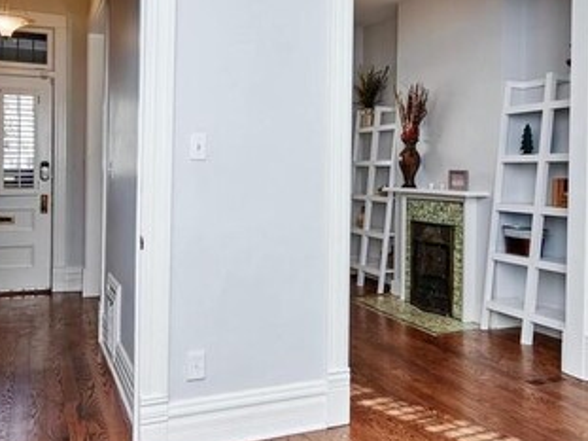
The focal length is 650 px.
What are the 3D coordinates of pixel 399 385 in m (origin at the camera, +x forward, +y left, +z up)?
(3.70, -0.60, -0.92)

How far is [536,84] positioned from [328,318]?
9.30 ft

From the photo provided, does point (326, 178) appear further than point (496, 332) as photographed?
No

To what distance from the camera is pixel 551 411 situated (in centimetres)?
329

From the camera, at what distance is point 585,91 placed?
12.2 ft

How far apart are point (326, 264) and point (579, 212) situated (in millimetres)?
1721

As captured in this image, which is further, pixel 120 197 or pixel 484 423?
pixel 120 197

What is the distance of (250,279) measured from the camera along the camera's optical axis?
2903 mm

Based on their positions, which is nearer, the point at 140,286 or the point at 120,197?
the point at 140,286

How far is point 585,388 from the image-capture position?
3625 millimetres

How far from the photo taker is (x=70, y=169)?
647 centimetres

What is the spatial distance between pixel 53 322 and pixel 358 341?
94.0 inches

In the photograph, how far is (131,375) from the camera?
10.7 ft

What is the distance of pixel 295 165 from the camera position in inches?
117

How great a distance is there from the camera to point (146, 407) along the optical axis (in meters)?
2.76

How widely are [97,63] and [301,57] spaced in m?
3.80

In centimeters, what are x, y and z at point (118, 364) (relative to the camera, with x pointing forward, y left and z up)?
(371, 98, -80)

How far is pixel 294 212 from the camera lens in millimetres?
2970

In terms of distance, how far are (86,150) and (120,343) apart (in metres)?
3.13

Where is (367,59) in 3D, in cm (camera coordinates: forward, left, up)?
(779, -91, 198)

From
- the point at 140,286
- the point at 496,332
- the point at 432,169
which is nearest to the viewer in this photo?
the point at 140,286

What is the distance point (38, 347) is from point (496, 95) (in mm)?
3850

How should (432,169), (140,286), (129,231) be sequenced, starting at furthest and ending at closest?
(432,169)
(129,231)
(140,286)
